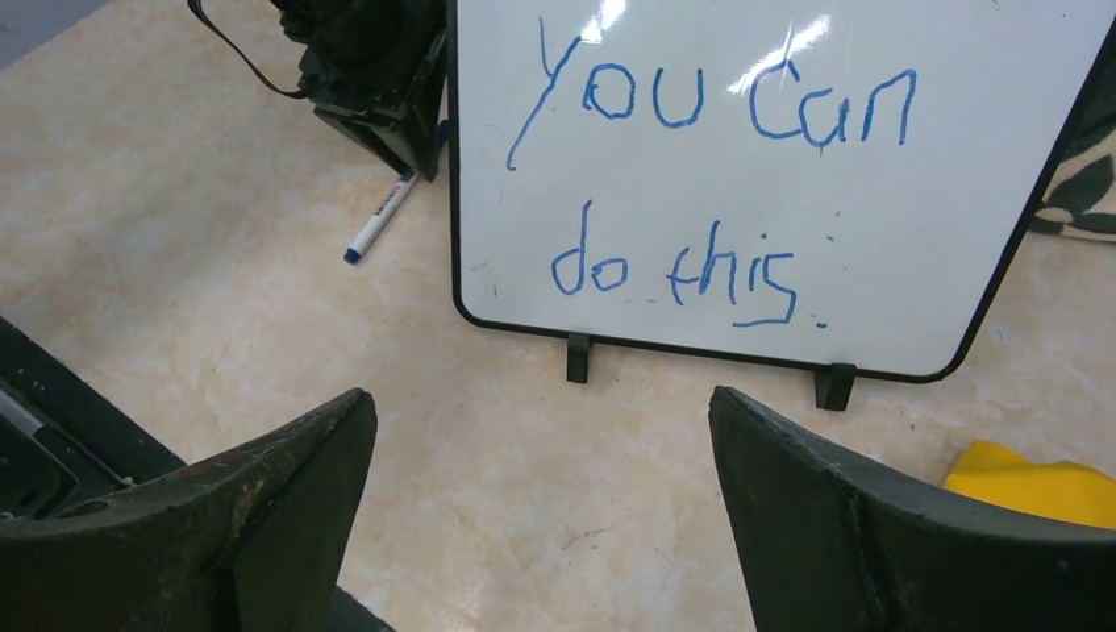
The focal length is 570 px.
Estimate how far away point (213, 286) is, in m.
0.393
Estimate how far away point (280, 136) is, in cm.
45.5
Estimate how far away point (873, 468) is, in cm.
9.3
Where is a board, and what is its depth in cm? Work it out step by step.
Location: (921, 237)
Endpoints: (452, 190), (1041, 190)
Size in the image = 1041 - 452 = 589 px
Actual size ≈ 29.8 cm
Distance from the camera = focal length · actual size / size in the image = 570 · 29.8 / 589 = 28.8 cm
